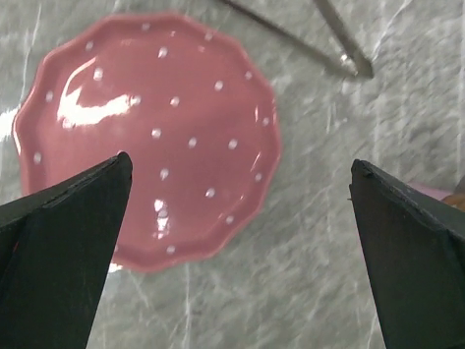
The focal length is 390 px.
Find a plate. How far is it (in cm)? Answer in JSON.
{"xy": [159, 87], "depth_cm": 30.5}
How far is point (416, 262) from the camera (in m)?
0.089
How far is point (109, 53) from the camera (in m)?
0.294
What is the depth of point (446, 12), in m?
0.406
